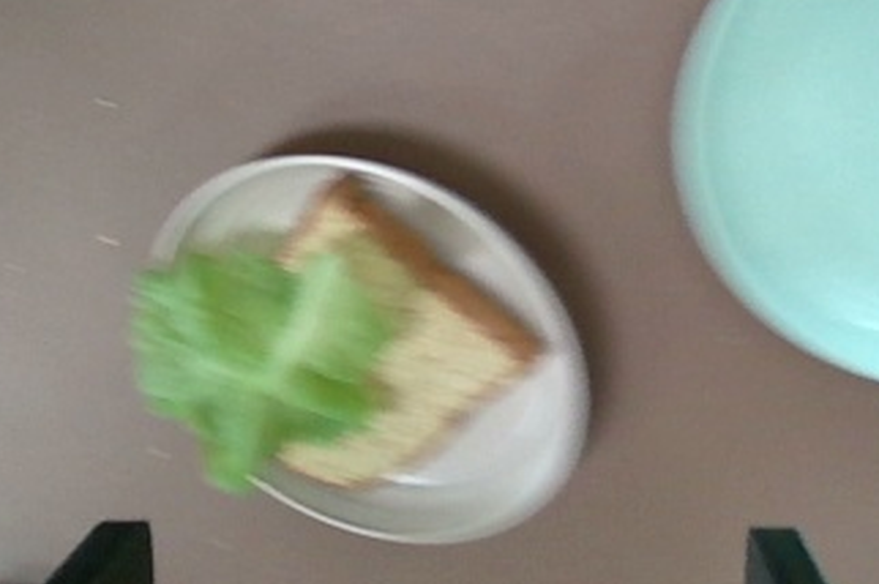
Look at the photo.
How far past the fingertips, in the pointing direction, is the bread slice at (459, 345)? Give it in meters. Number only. 0.275
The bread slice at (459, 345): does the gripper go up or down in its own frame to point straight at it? down
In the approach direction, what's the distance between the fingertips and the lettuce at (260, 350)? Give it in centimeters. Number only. 28.1
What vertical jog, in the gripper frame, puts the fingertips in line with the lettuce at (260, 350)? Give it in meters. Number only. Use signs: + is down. 0.049
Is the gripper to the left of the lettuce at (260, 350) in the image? nope
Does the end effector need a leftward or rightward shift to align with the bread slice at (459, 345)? left
